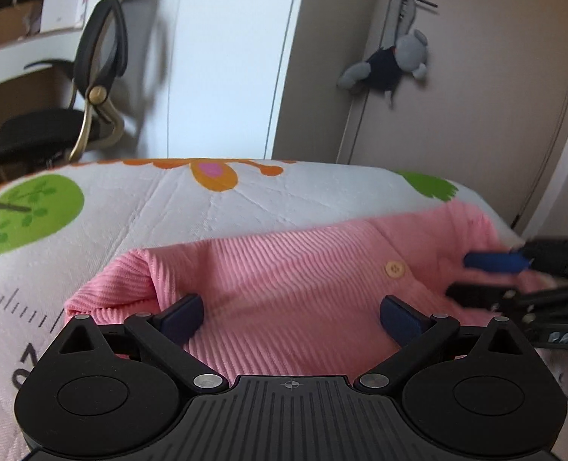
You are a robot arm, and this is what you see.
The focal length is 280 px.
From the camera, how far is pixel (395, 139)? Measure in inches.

About 39.6 inches from the camera.

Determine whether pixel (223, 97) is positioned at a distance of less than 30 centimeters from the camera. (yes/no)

no

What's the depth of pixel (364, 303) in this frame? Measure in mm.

It's about 154 millimeters away.

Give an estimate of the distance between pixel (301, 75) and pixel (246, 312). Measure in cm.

Looks like 64.6 centimeters.

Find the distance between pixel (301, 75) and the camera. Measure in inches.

Depth: 24.6 inches.

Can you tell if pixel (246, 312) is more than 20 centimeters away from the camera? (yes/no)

no

